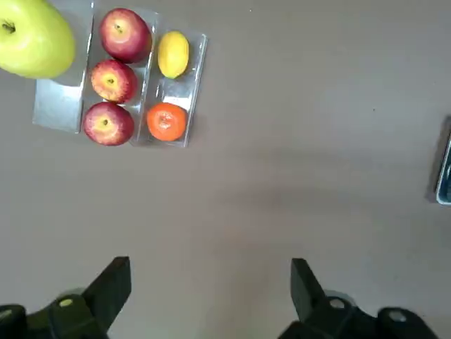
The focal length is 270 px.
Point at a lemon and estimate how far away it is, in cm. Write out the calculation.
Pixel: (174, 45)
Edges: (173, 31), (173, 78)
Size in pixels = 78 - 31 = 47 px
Physical size ≈ 8.2 cm
Distance from the camera = focal length * physical size / size in pixels = 270 * 8.2 / 47 = 47.1 cm
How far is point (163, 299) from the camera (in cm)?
67.5
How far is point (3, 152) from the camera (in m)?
0.604
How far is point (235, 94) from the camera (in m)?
0.587
